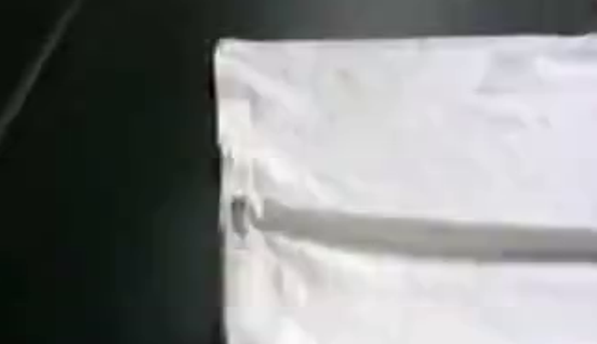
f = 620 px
The depth of point 577,177 is 0.363 m.
Measured from the camera, the farther of point 503,333 and point 490,231 is point 490,231.
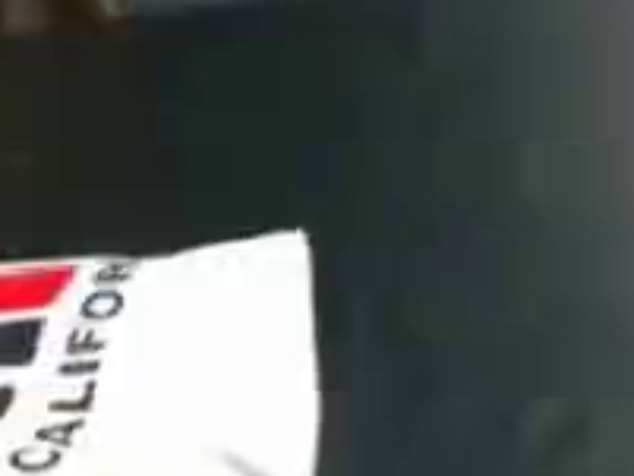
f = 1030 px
The depth of point 380,156 is 0.381 m.
Measured from the camera, the farther of point 260,411 and point 67,234 is point 67,234.
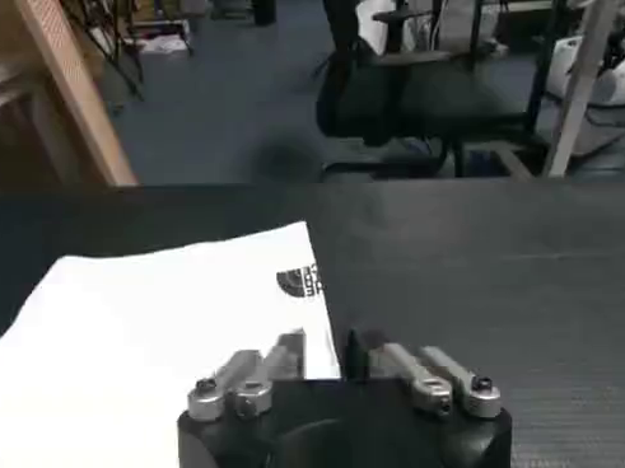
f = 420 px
The depth of point 453,248 is 0.261 m.
Measured from the camera, the farther of point 572,349 and point 461,185 is point 461,185.
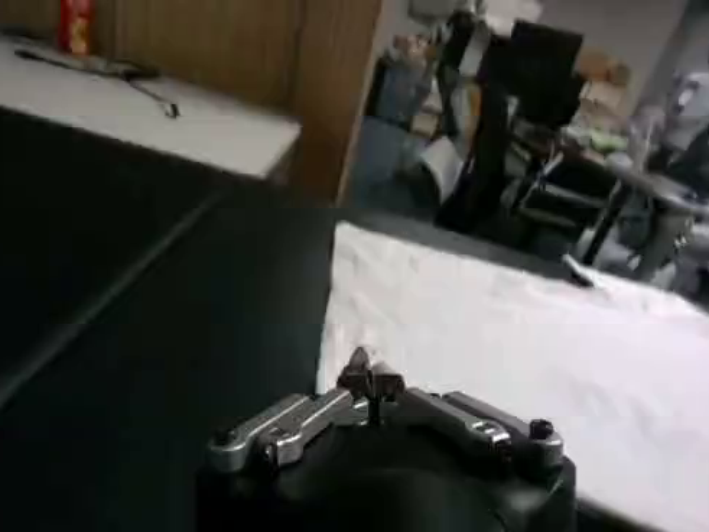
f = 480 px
The depth of point 205,195 is 0.605 m.
Measured from the camera, the farther of point 207,341 and point 254,39 is point 254,39.
